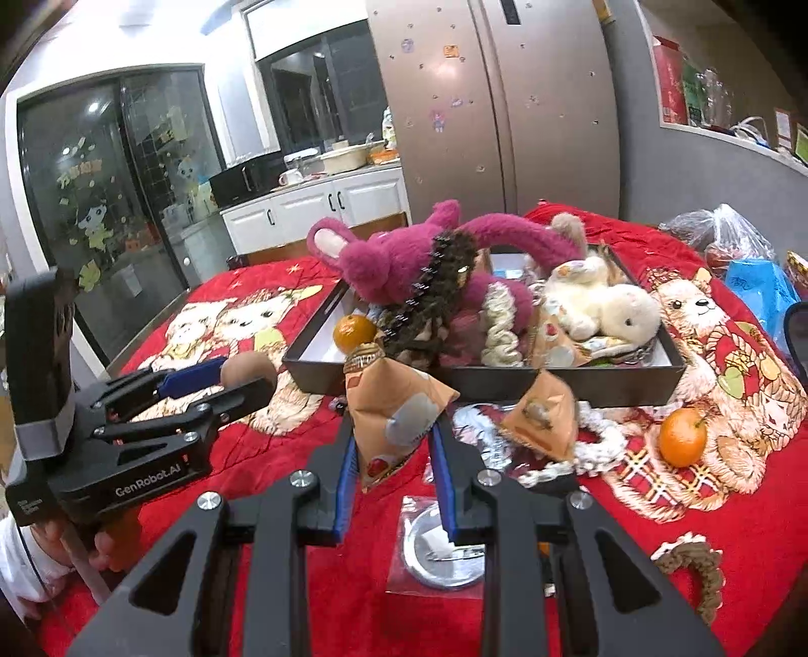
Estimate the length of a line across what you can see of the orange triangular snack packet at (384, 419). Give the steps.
Physical size ~ 3.3 cm
Endpoints: (345, 388), (417, 445)
Apparent size = sqrt((417 - 345)**2 + (445 - 388)**2) = 92 px
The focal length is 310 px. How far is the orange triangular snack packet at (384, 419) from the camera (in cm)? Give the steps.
Distance = focal length * physical size / apparent size = 310 * 3.3 / 92 = 11.1 cm
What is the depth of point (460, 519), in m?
0.07
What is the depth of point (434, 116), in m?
0.93
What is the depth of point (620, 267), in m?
0.26
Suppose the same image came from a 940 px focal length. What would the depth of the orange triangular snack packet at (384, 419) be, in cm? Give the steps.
Distance = focal length * physical size / apparent size = 940 * 3.3 / 92 = 33.7 cm
